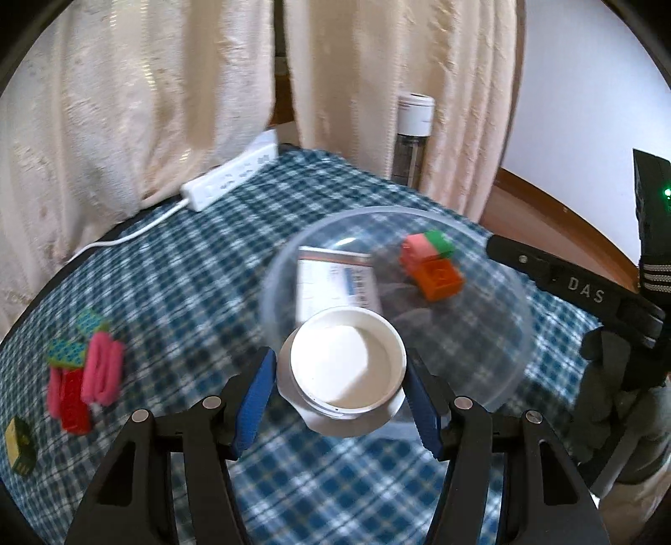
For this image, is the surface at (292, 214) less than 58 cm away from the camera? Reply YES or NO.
YES.

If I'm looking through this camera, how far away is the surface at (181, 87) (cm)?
26.6

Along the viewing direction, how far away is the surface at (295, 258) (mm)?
216

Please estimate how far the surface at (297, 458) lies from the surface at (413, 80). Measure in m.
0.791

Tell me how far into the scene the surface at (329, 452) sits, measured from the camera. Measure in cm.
14.0

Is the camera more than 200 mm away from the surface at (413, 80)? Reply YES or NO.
YES.

